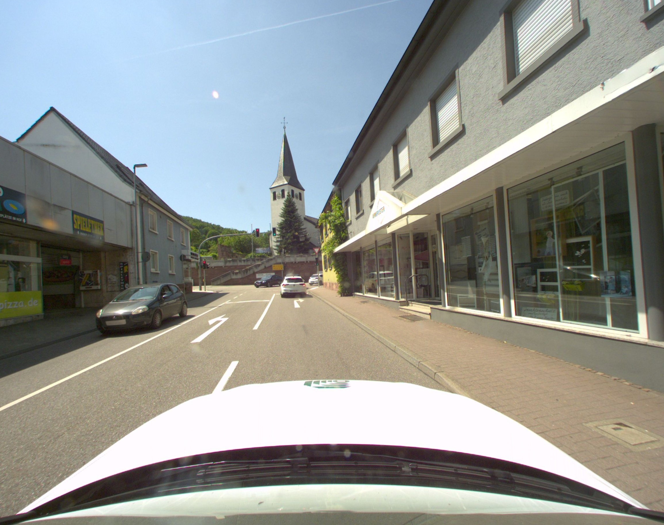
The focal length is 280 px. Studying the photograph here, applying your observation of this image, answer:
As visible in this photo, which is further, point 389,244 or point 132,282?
point 132,282

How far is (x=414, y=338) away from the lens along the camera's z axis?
19.1 ft

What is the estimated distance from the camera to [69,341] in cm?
771

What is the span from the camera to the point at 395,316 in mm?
8493

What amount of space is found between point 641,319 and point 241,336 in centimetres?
699

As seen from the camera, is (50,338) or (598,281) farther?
(50,338)

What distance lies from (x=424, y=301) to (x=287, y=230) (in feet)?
178

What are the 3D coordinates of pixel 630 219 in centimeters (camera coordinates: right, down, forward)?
(359, -50, 353)

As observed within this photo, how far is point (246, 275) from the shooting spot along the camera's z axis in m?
52.0

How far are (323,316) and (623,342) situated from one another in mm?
7702

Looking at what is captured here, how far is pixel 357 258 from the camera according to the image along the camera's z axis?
16776 millimetres

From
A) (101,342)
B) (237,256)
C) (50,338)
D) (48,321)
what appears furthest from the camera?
(237,256)

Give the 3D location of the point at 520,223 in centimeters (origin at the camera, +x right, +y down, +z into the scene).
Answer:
(373, -74, 571)

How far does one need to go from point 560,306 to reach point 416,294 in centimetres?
564

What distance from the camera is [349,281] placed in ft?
53.9

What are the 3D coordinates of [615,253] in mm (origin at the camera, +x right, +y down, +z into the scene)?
(3593, -98, 3690)

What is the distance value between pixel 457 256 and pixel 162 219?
68.6 feet

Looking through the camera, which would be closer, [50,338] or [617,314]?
[617,314]

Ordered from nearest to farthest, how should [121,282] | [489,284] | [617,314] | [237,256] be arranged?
[617,314] < [489,284] < [121,282] < [237,256]

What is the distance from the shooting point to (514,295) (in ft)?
19.5

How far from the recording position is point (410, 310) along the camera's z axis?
29.6ft

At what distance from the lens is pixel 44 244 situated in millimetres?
11926

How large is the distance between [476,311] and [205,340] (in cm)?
624
